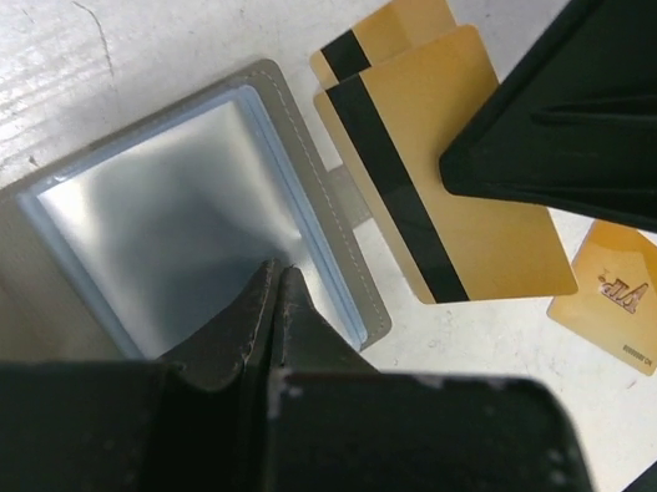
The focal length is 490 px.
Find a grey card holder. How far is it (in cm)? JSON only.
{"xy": [115, 250], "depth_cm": 13.8}
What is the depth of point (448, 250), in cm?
15.7
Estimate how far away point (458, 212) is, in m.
0.148
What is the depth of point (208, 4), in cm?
13.9
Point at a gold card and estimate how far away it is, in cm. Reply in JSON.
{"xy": [630, 304], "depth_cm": 22.4}
